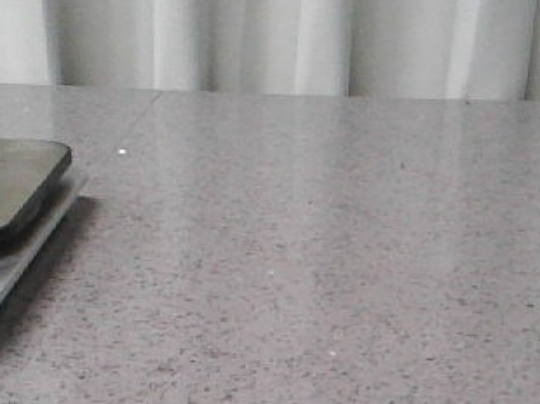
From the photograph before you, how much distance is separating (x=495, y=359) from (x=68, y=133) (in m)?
0.400

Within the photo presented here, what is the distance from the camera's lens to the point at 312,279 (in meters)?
0.407

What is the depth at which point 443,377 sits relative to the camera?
328 millimetres

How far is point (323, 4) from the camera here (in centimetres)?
76.2

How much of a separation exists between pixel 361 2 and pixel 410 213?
33.2cm

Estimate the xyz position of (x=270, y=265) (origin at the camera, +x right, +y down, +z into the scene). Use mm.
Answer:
(0, 31, 420)

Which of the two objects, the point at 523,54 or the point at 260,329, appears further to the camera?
the point at 523,54

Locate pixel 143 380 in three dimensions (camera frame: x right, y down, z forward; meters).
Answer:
(-0.047, 0.067, 0.317)

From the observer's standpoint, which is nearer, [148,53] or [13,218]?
[13,218]

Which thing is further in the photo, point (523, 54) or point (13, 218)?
point (523, 54)

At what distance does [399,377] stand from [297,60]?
0.503 m

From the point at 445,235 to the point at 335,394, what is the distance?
0.175 m

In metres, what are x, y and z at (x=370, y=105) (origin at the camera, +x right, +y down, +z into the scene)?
(0.087, -0.083, 0.754)

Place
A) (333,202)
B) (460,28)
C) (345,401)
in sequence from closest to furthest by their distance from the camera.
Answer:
(345,401) → (333,202) → (460,28)

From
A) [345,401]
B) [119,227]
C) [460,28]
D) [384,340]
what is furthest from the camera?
[460,28]

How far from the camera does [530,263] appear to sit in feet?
1.420

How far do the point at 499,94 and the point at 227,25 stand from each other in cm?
25.2

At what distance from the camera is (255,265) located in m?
0.420

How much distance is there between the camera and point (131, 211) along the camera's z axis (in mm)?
487

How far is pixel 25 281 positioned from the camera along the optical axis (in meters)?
0.394

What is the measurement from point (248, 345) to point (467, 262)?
0.466 feet

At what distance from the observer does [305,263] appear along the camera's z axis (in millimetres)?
424

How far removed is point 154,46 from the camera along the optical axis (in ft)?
2.593
